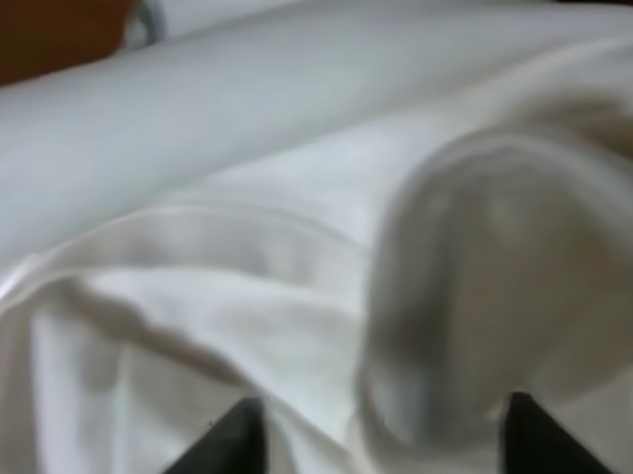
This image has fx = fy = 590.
**Question:** The spot at <205, 453> is how far from the camera? Roughly is fine. Say it as you would aloud.
**Answer:** seventy-six millimetres

**Question:** what depth is the spot at <470, 47> at
Roughly is fine. Say it as you would aloud.
**Answer:** one hundred six millimetres

**Question:** Which sits further from the lens, the spot at <238, 435> or the spot at <407, 74>?
**Answer:** the spot at <407, 74>

**Question:** farther from camera: the spot at <87, 13> than the spot at <558, 90>?
**Answer:** yes

**Question:** Guess how far the spot at <412, 103> is from the lens. Roughly is fine. Say it as you would aloud.
**Answer:** one hundred twelve millimetres

